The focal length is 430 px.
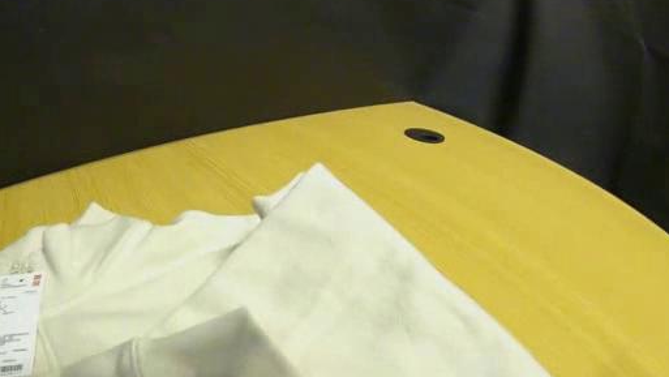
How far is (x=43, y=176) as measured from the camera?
361 mm

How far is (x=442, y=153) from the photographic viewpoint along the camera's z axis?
478 mm

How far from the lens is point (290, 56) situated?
1.535 feet

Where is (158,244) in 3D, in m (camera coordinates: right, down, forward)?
(-0.105, 0.037, 0.231)

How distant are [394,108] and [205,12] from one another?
12.77 inches

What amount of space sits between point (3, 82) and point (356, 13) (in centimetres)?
40.8

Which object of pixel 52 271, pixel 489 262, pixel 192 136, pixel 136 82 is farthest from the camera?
pixel 192 136

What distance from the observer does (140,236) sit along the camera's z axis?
0.772ft

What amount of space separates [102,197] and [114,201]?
0.015 metres

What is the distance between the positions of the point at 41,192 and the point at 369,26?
45.4 cm

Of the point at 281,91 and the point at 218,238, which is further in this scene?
the point at 281,91

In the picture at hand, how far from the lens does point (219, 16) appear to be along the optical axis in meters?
0.384

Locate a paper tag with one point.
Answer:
(11,326)

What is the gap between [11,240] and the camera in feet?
0.832

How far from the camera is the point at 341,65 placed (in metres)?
0.522

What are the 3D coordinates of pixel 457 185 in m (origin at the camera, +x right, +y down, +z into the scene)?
(0.125, -0.008, 0.409)

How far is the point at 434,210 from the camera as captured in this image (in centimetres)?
36.0

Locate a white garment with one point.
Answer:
(373, 368)

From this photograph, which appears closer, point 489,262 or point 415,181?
point 489,262

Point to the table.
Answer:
(556, 235)
